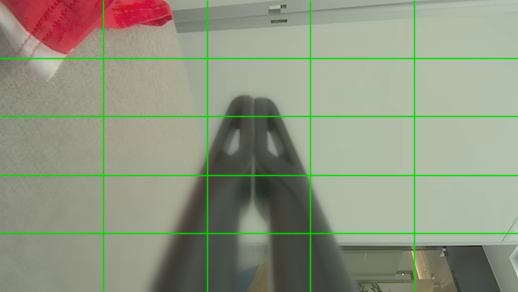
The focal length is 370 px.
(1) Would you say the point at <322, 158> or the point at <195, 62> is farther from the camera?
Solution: The point at <322, 158>.
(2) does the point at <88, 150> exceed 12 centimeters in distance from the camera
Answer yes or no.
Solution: Yes.
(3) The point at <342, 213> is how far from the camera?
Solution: Approximately 118.8 centimeters.
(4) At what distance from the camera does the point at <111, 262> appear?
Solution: Approximately 22.6 centimeters.
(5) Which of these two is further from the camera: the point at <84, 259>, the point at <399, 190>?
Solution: The point at <399, 190>.
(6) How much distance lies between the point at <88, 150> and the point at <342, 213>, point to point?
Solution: Approximately 107.2 centimeters.
